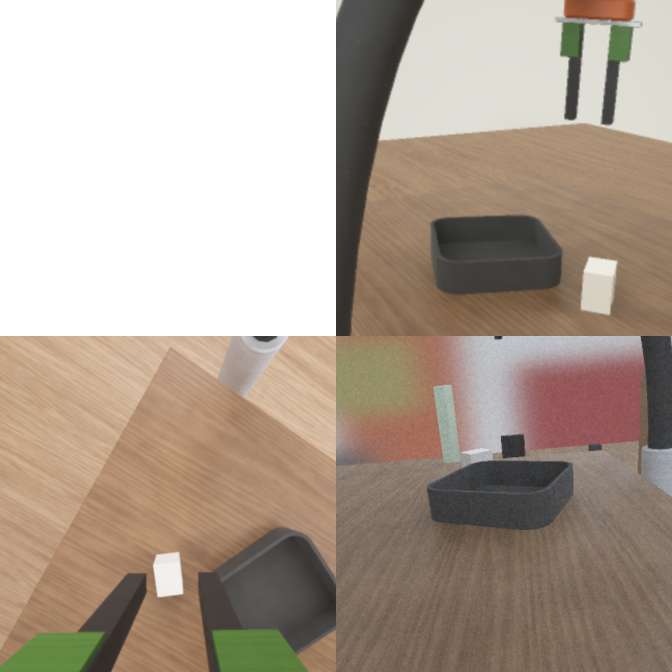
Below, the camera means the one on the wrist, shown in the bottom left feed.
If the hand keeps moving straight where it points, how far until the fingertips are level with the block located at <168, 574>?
Approximately 23.8 centimetres
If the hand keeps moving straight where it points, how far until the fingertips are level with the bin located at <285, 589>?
Approximately 30.8 centimetres
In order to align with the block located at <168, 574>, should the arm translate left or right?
Left
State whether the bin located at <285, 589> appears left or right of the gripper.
Right
